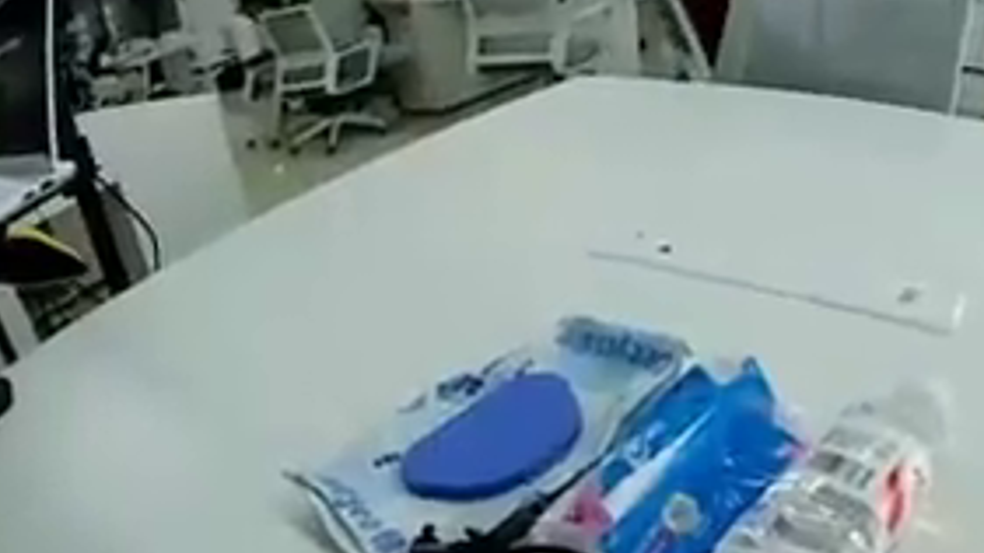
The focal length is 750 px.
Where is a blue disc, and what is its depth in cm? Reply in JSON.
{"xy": [481, 453], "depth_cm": 40.8}
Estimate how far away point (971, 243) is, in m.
0.587
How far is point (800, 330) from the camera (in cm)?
49.3
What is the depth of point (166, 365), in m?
0.549
